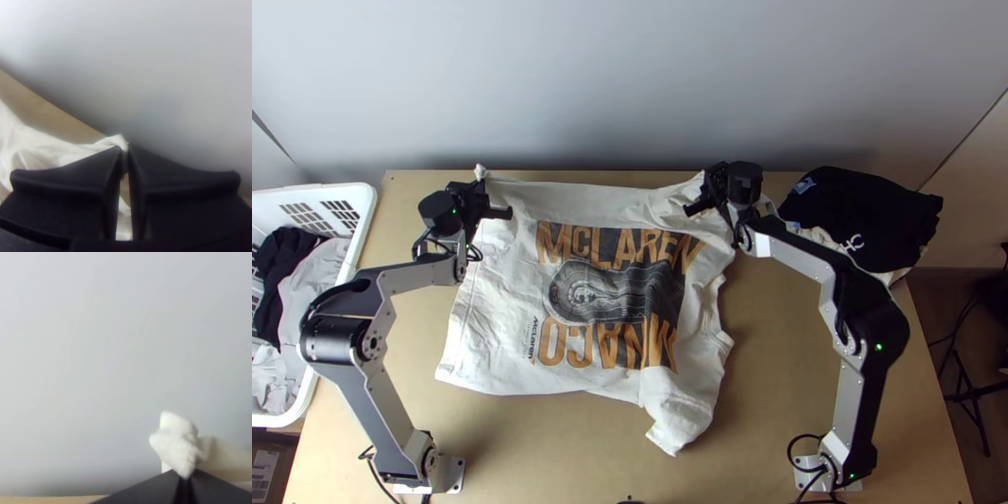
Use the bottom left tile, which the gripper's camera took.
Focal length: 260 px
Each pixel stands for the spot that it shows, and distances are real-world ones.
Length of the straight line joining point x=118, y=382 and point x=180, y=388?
It comes to 83mm.

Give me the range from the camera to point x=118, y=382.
Point x=118, y=382 sits about 351mm away.

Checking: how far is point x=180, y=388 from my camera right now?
Its depth is about 339mm.

